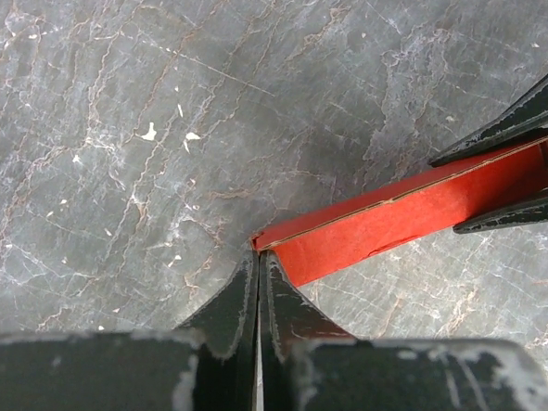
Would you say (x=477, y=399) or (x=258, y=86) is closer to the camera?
(x=477, y=399)

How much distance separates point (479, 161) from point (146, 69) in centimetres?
18.8

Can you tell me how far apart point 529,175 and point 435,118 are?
0.093 meters

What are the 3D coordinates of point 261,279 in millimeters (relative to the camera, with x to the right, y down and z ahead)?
(-4, 21, 114)

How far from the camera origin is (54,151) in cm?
23.4

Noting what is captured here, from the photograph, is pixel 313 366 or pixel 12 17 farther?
pixel 12 17

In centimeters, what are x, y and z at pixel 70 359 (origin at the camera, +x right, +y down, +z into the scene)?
(-1.7, 1.3, 3.2)

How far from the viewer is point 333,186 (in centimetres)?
24.3

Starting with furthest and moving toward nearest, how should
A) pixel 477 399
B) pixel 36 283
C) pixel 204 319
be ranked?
pixel 36 283 → pixel 204 319 → pixel 477 399

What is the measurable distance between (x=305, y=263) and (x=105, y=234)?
0.135 m

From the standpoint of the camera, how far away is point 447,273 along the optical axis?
9.63 inches

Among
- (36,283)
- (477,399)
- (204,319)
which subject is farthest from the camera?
(36,283)

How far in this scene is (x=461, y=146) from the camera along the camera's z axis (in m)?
0.164

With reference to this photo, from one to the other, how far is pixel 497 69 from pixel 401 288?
0.490 feet

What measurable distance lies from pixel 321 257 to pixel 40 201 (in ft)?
0.571

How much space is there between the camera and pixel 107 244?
0.233m

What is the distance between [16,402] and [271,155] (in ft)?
0.711

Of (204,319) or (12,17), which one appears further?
(12,17)

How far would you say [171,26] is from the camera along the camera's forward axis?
0.241 meters

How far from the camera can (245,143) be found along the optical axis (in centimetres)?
24.1

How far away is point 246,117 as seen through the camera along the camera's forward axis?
0.241m

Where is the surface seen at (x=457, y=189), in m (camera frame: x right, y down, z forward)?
(0.074, -0.006, 0.163)

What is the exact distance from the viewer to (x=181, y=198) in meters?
0.237
